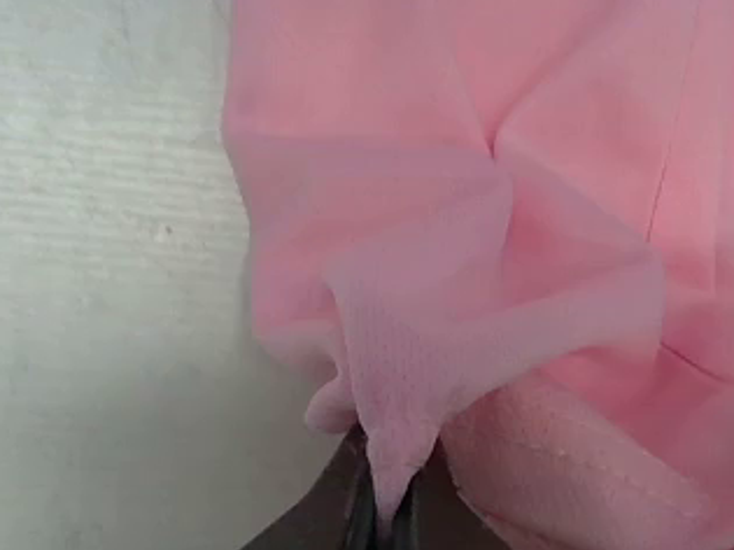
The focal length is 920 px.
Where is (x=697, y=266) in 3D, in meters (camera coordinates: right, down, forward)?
(0.089, -0.002, 0.241)

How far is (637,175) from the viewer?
24.1 centimetres

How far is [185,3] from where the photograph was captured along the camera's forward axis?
23.1 cm

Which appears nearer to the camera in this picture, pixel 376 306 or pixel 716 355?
pixel 376 306

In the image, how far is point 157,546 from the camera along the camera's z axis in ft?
0.738

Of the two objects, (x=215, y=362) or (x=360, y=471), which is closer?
(x=360, y=471)

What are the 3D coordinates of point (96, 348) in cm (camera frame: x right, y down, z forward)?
(-6.4, 1.8, 22.4)

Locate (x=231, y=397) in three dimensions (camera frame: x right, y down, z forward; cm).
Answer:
(-3.3, 3.1, 23.0)

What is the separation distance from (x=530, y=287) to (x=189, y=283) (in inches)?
3.26

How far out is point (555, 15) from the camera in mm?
243

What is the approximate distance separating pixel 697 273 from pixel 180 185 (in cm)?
13.6

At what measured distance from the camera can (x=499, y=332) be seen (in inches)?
7.68

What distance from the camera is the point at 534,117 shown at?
23.7 cm

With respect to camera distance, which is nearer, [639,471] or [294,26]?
[639,471]

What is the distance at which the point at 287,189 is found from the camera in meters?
0.220

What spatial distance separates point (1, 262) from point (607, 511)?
14.9 cm

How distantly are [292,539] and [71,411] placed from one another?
0.467 ft

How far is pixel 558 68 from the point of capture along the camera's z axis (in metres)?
0.239

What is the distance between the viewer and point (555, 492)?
7.25 inches

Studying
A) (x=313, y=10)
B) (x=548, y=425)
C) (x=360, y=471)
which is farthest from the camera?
(x=313, y=10)

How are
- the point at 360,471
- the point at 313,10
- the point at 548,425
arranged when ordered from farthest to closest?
the point at 313,10
the point at 548,425
the point at 360,471

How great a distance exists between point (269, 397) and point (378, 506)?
129mm
